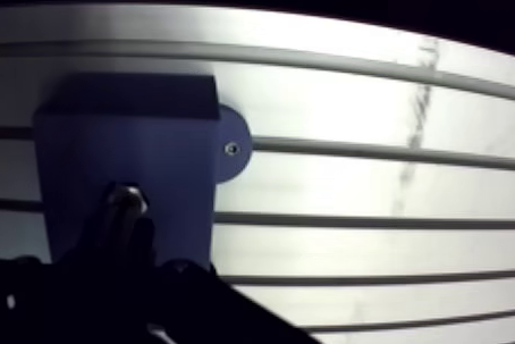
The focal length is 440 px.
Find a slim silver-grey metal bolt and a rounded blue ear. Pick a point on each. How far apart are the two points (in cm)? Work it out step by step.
Slim silver-grey metal bolt: at (128, 199), depth ≈ 17.3 cm
Rounded blue ear: at (242, 126), depth ≈ 22.8 cm
Offset in the image plane ≈ 6.2 cm
Depth offset = 22.8 - 17.3 = 5.5 cm
Distance = √(offset in the image plane² + depth offset²) = √(6.2² + 5.5²) = 8.3 cm
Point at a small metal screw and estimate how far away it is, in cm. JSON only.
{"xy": [231, 149], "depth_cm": 23.6}
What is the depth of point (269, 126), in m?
0.24
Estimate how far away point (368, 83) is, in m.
0.22
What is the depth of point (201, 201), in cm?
17.8
